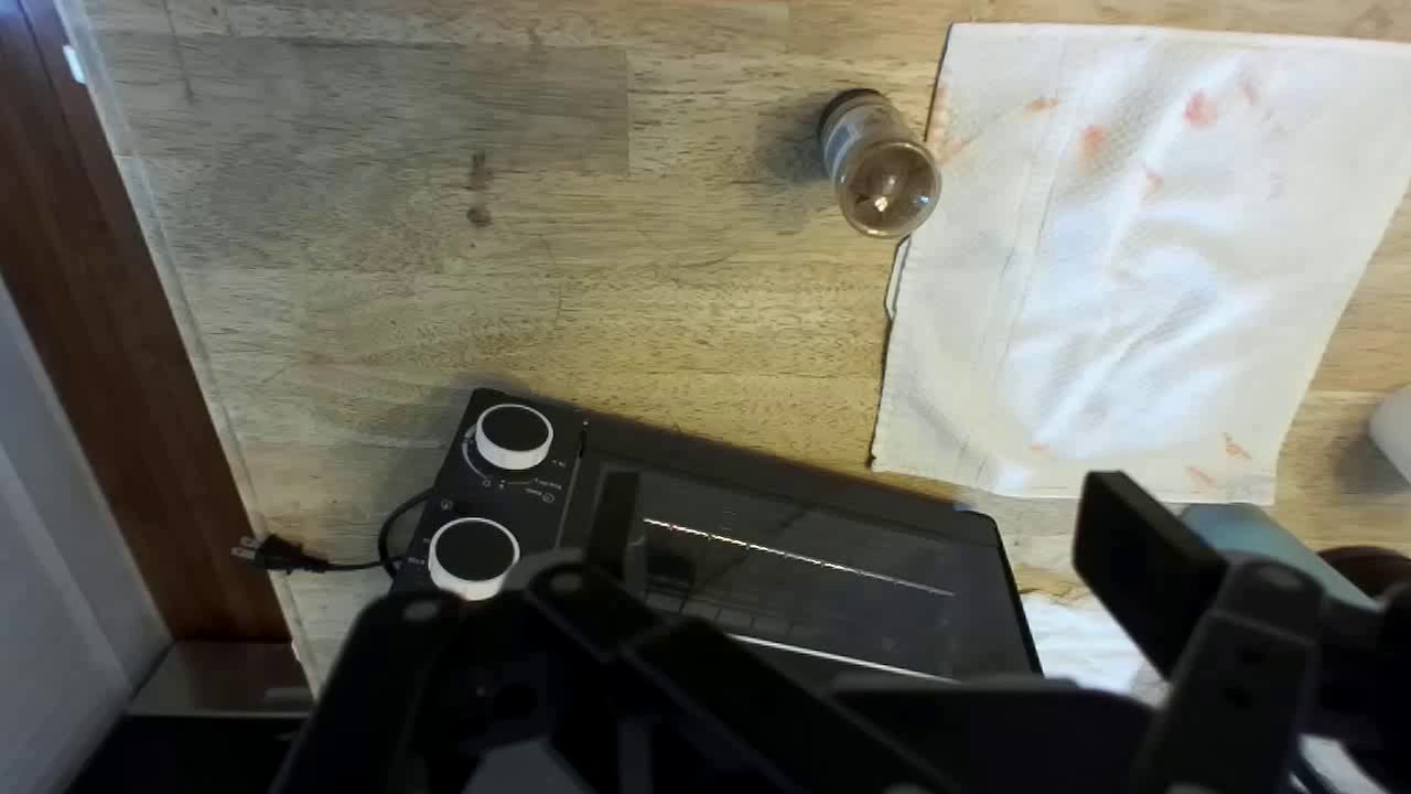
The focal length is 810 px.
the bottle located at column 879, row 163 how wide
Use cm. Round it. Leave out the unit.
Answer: 4
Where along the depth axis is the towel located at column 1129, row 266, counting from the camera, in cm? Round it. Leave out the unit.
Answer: 48
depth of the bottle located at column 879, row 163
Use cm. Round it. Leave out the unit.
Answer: 35
